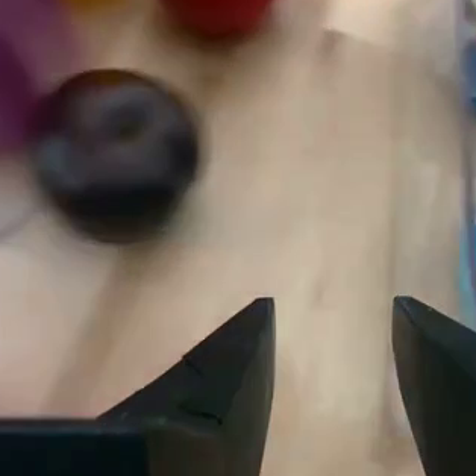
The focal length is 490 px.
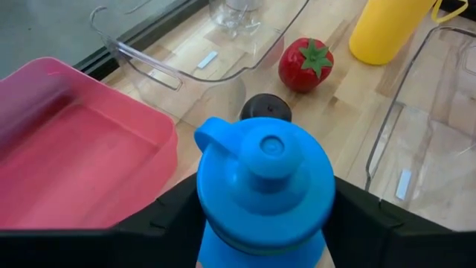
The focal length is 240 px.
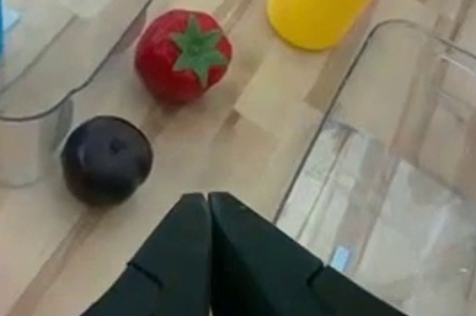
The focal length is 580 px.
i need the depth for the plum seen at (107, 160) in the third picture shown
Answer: 346 millimetres
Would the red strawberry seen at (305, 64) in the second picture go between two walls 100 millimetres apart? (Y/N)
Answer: Y
